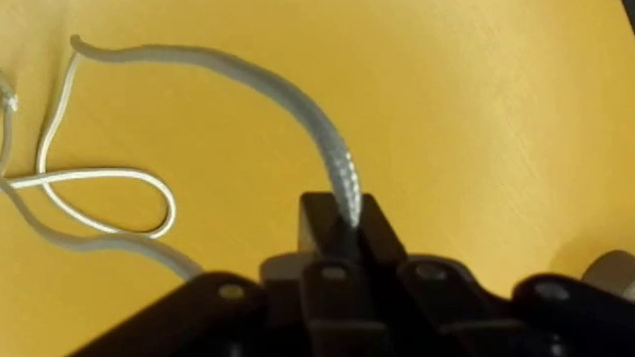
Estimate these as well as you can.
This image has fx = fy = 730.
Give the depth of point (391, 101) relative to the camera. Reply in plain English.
61.9 cm, roughly.

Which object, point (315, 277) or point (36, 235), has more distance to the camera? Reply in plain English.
Point (36, 235).

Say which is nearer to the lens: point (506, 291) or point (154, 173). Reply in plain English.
Point (154, 173) is closer to the camera.

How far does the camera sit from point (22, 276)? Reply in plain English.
51.4 cm, roughly.

